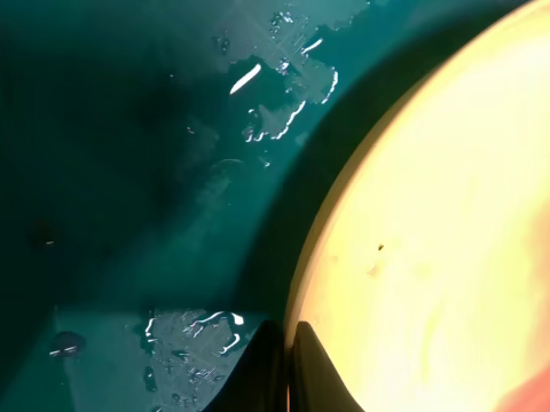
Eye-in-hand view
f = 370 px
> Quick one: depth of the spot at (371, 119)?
Estimated at 9.2 cm.
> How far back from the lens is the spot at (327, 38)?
Close to 8.7 cm.
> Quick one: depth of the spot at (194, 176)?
It's about 9.0 cm away.
